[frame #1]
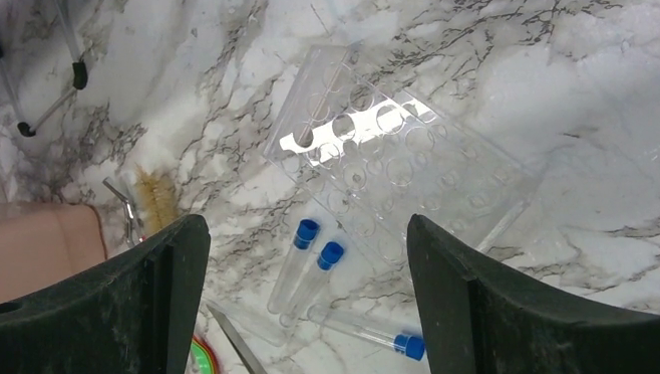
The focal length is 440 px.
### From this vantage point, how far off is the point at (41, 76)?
17.6 in

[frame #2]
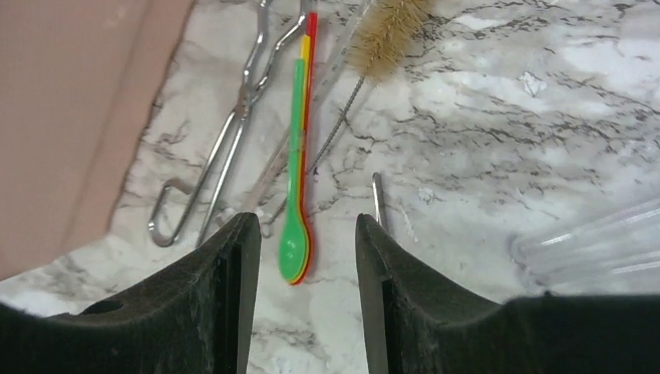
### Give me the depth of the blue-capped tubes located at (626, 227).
7.1 in

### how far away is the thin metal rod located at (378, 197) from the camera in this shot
8.8 in

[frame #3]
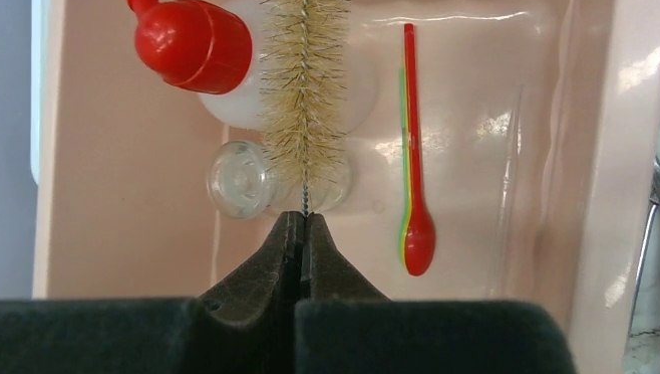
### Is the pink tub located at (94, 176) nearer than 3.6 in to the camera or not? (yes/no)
No

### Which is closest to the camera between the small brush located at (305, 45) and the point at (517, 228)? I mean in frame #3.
The small brush located at (305, 45)

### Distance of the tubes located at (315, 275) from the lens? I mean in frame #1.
11.9 in

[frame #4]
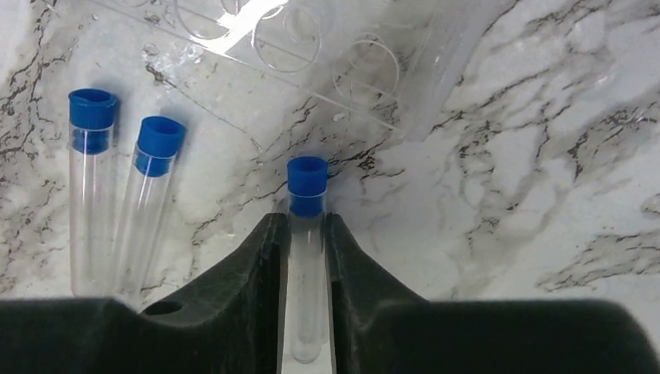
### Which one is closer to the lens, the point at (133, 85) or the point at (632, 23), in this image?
The point at (632, 23)

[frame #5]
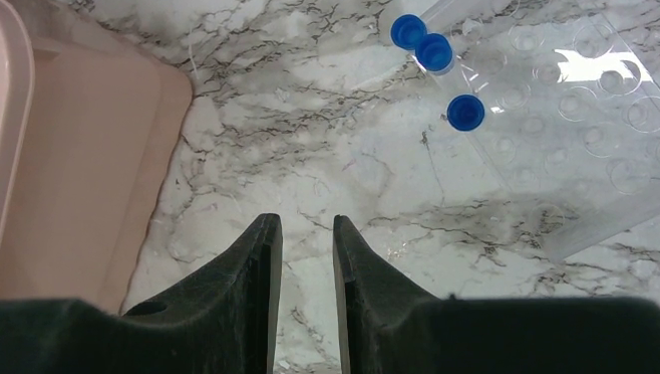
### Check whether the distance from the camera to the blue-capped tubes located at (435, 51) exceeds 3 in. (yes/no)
Yes

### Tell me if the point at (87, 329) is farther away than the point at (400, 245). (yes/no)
No

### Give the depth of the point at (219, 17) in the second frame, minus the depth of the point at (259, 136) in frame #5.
-1.7 in

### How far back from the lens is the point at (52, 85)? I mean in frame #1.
17.3 in

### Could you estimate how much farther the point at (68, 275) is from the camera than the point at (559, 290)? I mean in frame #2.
6.0 in

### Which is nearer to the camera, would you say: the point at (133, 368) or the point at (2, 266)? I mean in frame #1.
The point at (133, 368)

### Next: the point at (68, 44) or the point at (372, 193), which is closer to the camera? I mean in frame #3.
The point at (68, 44)

